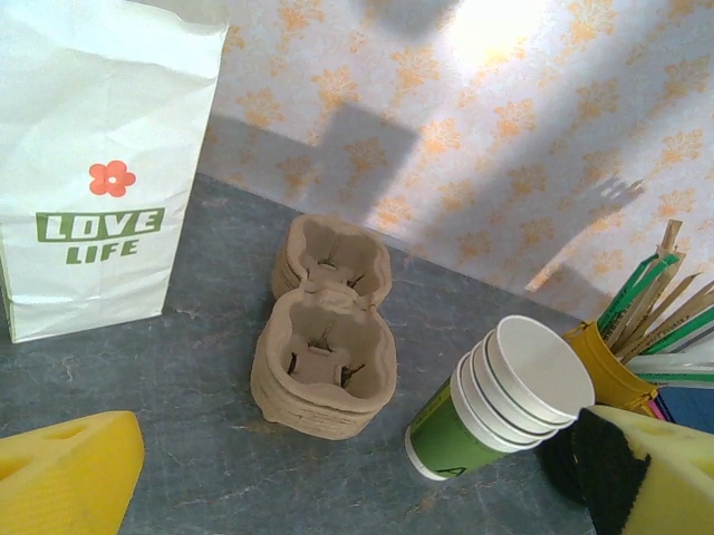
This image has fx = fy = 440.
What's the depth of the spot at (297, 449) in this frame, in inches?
15 in

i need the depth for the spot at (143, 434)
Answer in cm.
33 cm

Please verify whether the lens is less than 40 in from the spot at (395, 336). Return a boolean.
true

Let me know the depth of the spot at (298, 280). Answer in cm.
39 cm

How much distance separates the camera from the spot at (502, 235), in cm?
66 cm

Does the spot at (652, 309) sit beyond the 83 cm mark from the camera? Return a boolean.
false

